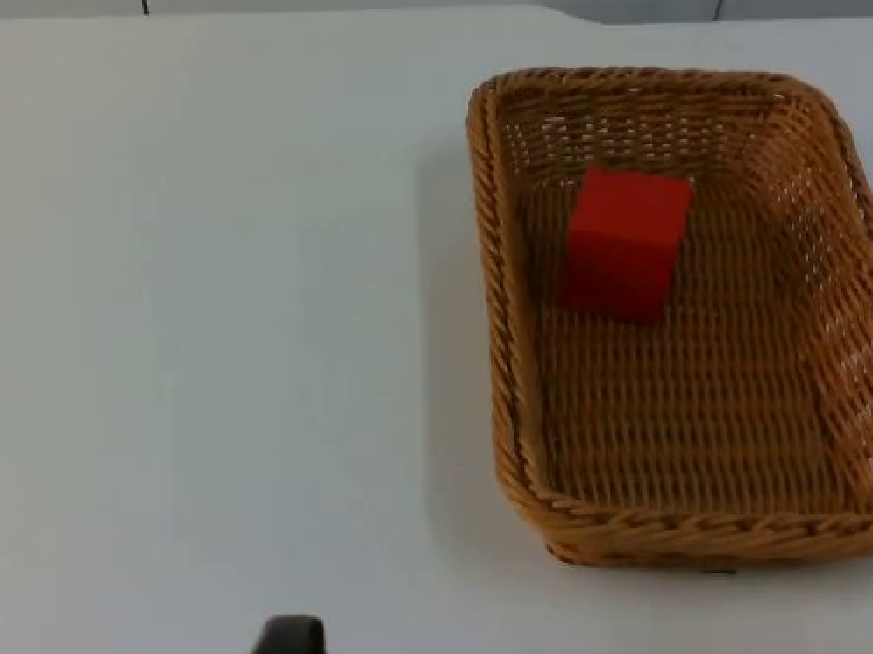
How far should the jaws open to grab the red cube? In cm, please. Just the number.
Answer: 4.8
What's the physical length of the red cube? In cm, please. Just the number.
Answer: 6.8
